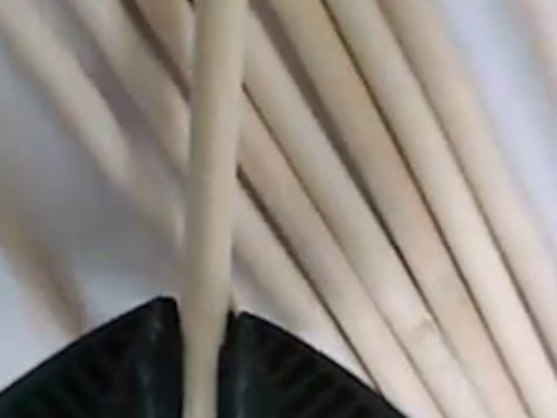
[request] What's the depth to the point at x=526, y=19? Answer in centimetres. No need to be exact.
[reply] 13cm from the camera.
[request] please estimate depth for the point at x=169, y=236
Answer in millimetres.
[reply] 141mm or so.
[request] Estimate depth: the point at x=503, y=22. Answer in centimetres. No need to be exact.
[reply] About 13cm.
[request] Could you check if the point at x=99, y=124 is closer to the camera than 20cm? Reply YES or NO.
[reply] YES.
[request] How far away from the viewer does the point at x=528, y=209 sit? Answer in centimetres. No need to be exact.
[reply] Roughly 14cm.
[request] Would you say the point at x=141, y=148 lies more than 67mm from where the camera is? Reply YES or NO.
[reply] YES.
